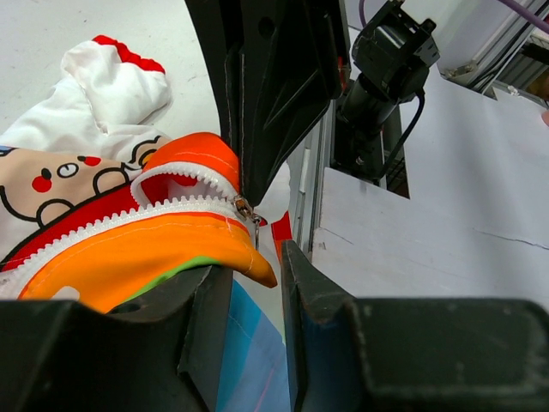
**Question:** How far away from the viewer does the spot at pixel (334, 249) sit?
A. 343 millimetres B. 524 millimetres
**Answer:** A.

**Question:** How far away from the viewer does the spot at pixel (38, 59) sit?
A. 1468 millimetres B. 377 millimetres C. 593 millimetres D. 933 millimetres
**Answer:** B.

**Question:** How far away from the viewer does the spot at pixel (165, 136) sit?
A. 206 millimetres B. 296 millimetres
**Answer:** B.

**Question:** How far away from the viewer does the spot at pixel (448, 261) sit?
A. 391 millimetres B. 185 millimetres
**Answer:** A.

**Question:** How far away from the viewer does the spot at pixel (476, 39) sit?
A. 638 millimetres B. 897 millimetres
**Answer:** A.

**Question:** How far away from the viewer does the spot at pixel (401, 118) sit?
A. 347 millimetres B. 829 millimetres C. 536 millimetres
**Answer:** C.

